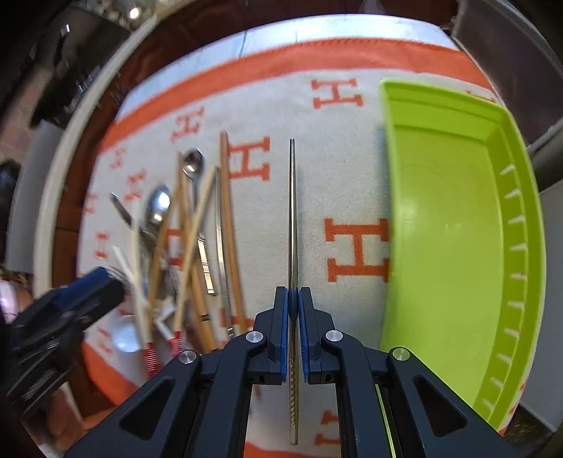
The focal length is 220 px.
Q1. Can you estimate how far the surface at (192, 165) is from the surface at (332, 108)? (Unit: meters) Tell me briefly.
A1. It's about 0.130 metres.

Q2. What's the z-distance of the surface at (267, 129) from the camera? (Unit: meters) Tell me briefly.
A2. The surface at (267, 129) sits about 0.162 metres away.

Q3. checking depth order, the surface at (426, 308) or the surface at (152, 347) nearer the camera? Tell me briefly.
A3. That would be the surface at (426, 308).

Q4. For this image, is the surface at (168, 198) less than 0.3 metres away from the camera? (yes/no)
A4. yes

Q5. At what distance from the camera does the surface at (192, 165) appear? (Unit: meters) Tell me briefly.
A5. That's 0.171 metres.

Q6. Let me know whether the surface at (296, 294) is farther from the camera than 0.2 metres. (yes/no)
A6. no

Q7. Quick one: depth of the surface at (332, 108)? (Unit: meters) Tell me briefly.
A7. Looks like 0.149 metres.

